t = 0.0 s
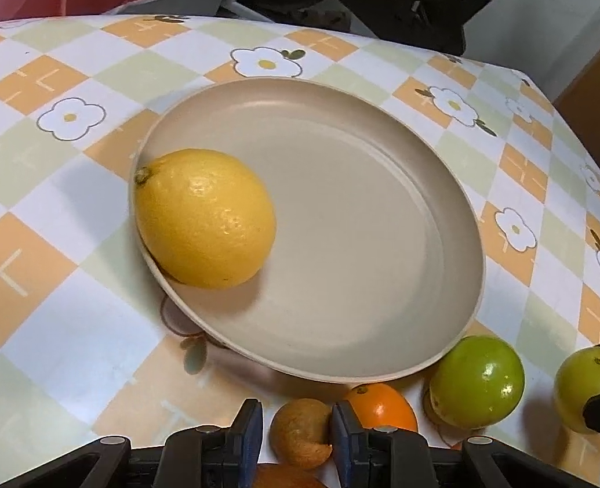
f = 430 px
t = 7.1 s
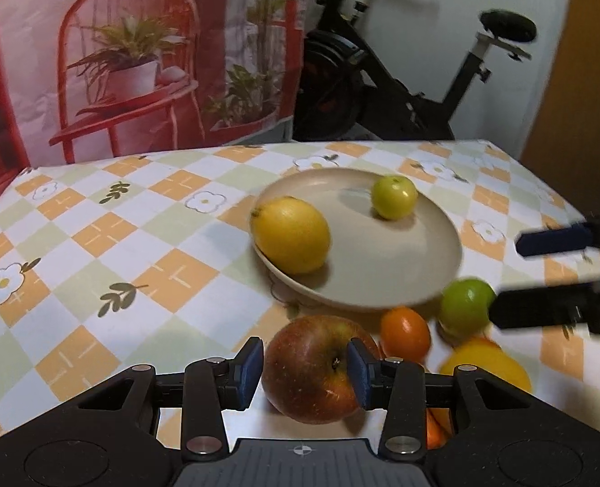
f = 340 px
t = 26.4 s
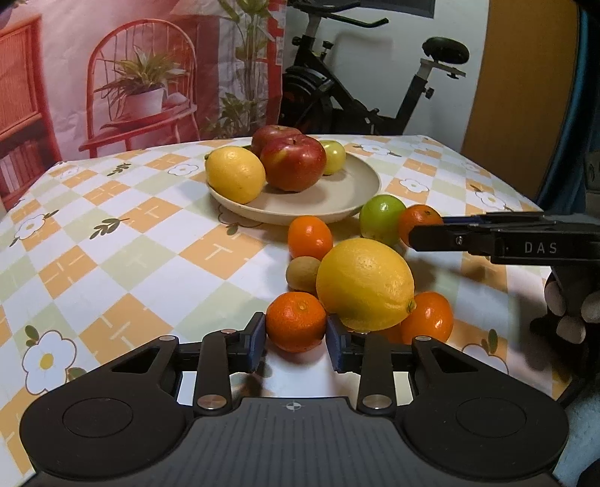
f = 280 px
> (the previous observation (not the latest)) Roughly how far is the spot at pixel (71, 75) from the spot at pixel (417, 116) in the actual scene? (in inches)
44.4 inches.
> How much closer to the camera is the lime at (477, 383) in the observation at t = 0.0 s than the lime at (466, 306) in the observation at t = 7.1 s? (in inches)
1.7 inches.
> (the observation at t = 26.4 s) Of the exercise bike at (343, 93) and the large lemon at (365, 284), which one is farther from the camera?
The exercise bike.
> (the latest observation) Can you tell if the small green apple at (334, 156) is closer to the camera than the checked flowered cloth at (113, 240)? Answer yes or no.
No.
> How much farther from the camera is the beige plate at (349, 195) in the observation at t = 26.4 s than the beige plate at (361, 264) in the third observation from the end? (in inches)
3.1 inches.
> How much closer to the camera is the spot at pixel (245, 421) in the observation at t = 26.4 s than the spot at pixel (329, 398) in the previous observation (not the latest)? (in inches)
3.4 inches.
